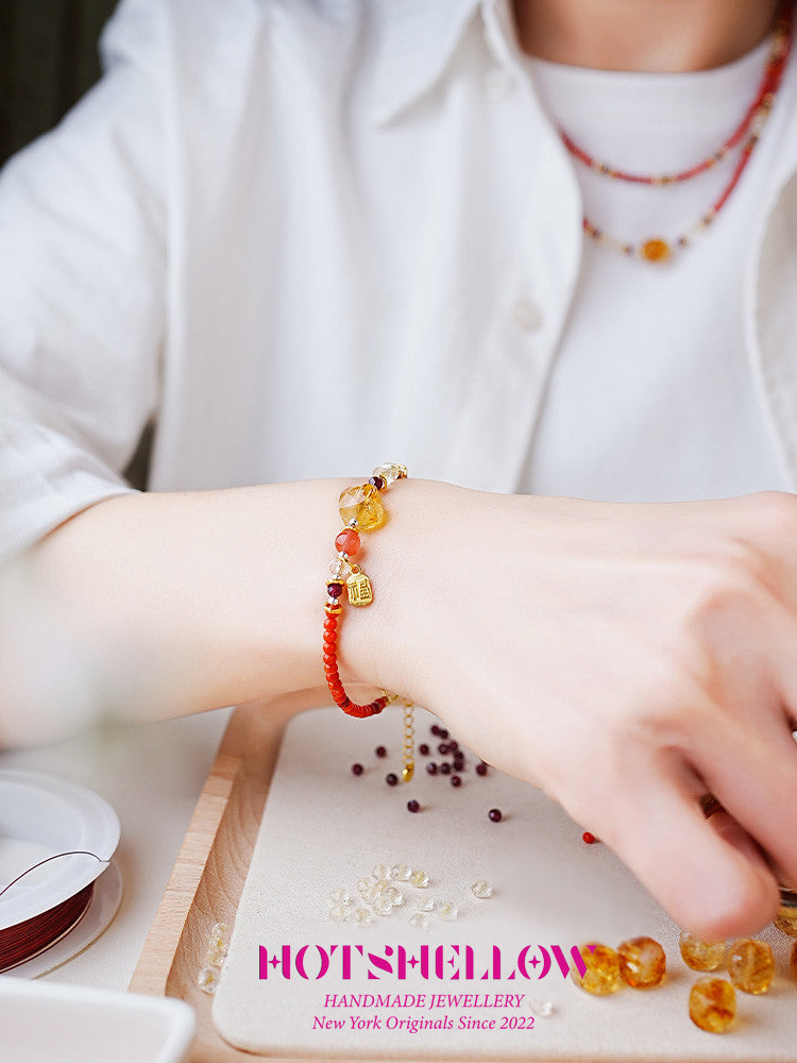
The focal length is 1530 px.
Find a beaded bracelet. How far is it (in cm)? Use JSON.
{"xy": [359, 592], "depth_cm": 38.6}
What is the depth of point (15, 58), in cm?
70.4
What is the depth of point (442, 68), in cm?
54.8
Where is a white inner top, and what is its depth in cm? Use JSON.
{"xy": [657, 303], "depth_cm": 56.4}
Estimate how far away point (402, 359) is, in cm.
56.7
